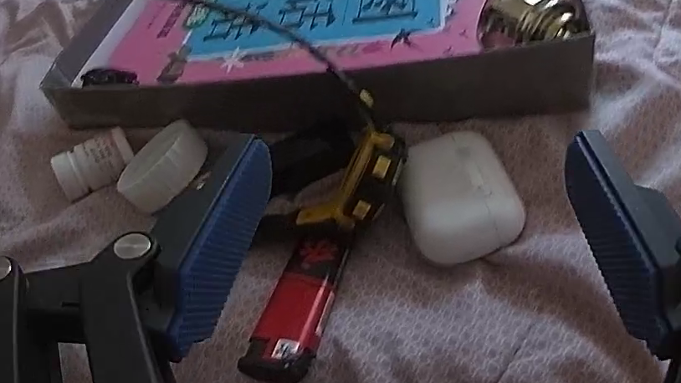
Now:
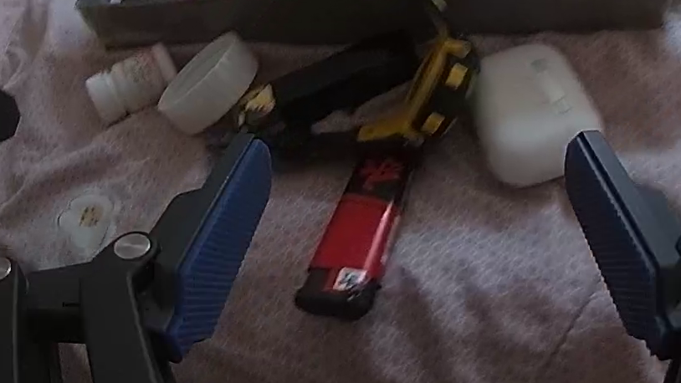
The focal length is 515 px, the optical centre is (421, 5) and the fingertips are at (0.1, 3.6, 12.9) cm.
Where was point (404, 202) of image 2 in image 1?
[338, 280]
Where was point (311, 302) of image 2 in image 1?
[253, 369]
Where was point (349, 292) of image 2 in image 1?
[284, 360]
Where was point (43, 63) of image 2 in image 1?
[10, 138]
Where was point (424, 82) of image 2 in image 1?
[354, 171]
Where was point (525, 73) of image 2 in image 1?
[451, 160]
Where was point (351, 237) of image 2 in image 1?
[290, 311]
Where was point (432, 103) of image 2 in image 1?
[360, 191]
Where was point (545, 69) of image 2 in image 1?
[470, 156]
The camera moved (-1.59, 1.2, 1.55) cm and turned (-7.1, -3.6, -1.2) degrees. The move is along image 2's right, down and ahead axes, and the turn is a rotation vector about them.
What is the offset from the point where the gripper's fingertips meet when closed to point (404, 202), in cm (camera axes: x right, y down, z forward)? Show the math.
Match in image 1: (338, 280)
Lens distortion: too large to triangulate
Depth by eye ~ 17.0 cm
Right of the camera ~ -0.6 cm
Down from the camera ~ 6.8 cm
Offset = (right, down, depth) - fingertips = (-0.6, 6.8, 17.0) - (0.1, 3.6, 12.9) = (-0.7, 3.2, 4.1) cm
Would the fingertips close on that exact spot? no
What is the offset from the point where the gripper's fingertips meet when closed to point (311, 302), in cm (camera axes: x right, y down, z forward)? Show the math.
Match in image 1: (253, 369)
Lens distortion: too large to triangulate
Depth by eye ~ 13.0 cm
Right of the camera ~ -3.2 cm
Down from the camera ~ 8.7 cm
Offset = (right, down, depth) - fingertips = (-3.2, 8.7, 13.0) - (0.1, 3.6, 12.9) = (-3.3, 5.1, 0.1) cm
Would the fingertips close on that exact spot? no
